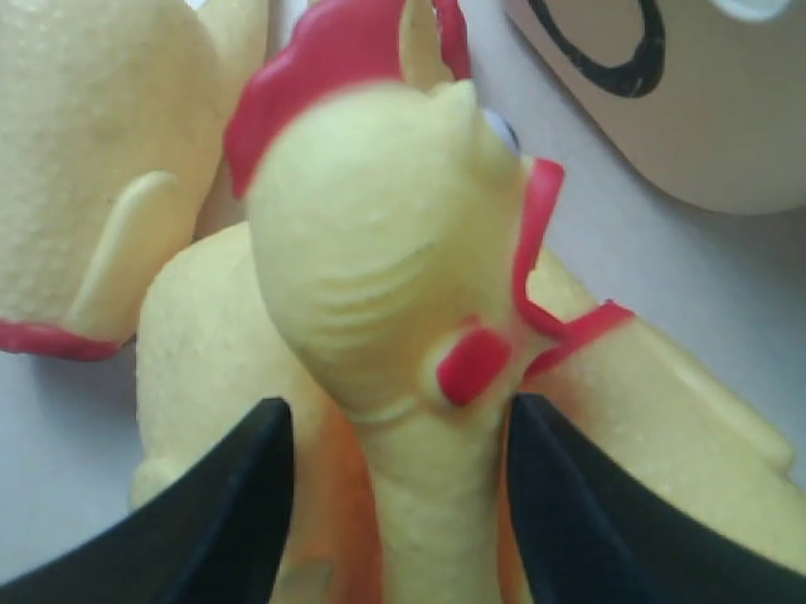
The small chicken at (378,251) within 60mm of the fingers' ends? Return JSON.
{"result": true}
